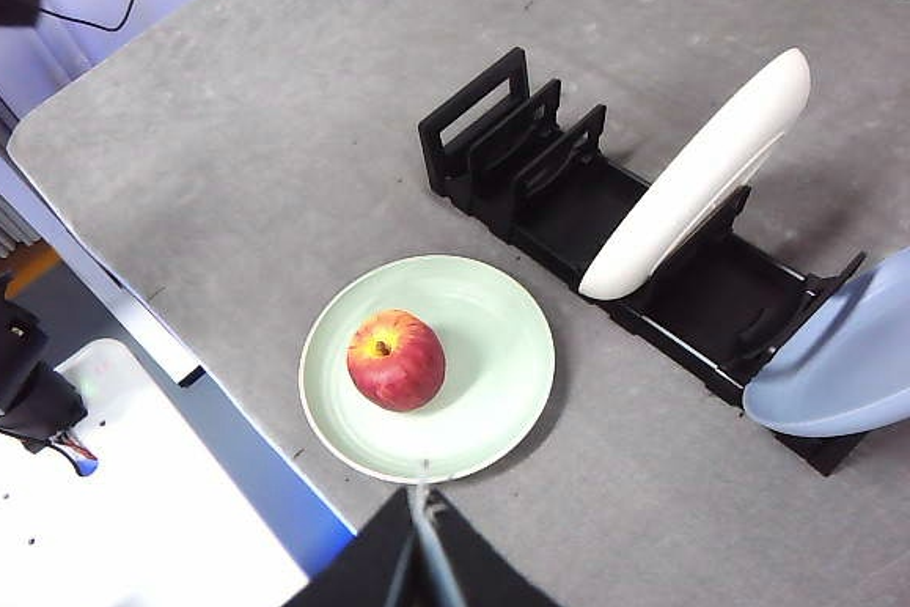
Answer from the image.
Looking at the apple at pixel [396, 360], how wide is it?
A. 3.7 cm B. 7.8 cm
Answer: B. 7.8 cm
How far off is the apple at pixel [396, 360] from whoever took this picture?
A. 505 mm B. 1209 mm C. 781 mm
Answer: A. 505 mm
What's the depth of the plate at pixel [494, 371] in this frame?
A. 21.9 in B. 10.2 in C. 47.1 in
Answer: A. 21.9 in
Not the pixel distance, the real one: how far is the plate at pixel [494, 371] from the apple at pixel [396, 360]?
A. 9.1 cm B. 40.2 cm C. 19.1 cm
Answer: A. 9.1 cm
